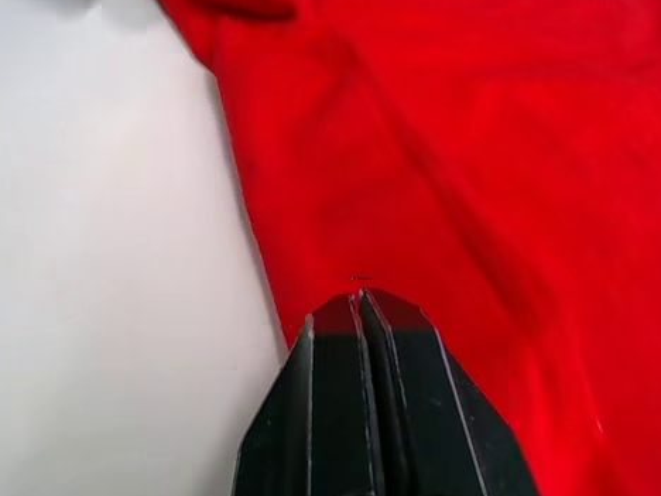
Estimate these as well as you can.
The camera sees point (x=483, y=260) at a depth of 13.2 cm.
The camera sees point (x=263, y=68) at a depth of 19.0 cm.
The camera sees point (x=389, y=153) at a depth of 16.4 cm.
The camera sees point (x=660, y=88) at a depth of 21.7 cm.
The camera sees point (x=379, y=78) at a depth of 19.2 cm.
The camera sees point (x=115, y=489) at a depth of 9.6 cm.
